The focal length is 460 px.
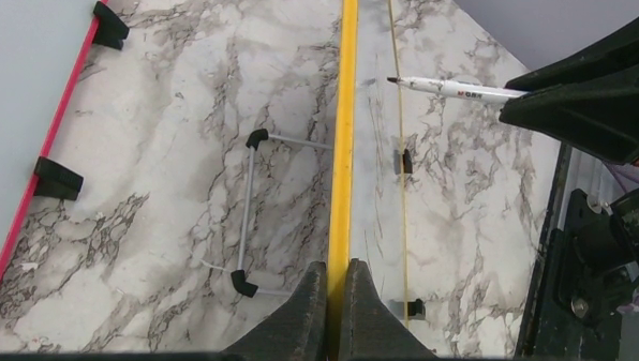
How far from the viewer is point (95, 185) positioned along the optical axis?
0.362 m

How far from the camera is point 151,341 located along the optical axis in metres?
0.328

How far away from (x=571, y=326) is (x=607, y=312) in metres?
0.075

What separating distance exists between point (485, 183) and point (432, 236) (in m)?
0.125

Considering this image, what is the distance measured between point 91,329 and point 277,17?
36.7cm

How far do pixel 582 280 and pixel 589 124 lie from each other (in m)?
0.360

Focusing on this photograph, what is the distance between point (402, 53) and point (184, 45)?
27.6cm

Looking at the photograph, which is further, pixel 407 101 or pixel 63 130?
pixel 407 101

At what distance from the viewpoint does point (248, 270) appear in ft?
1.248

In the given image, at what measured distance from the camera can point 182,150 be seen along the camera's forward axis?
1.332 feet

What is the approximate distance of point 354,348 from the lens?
7.8 centimetres

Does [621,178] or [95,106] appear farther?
[621,178]

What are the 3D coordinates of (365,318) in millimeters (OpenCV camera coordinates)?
(9, 28, 92)

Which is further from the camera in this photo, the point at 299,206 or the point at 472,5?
the point at 472,5

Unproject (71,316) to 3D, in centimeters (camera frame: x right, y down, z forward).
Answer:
(-16.3, 9.0, 31.5)

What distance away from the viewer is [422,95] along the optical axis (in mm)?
580

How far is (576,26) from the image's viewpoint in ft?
2.261

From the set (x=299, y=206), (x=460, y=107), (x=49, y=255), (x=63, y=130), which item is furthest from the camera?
(x=460, y=107)

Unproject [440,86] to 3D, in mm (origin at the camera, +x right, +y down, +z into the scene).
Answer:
(75, -58, 286)

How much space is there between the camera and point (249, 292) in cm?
36.7

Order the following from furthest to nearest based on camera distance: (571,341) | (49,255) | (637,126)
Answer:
(571,341), (49,255), (637,126)

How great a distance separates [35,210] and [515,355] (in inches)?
17.63

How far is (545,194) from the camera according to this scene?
60.2 cm
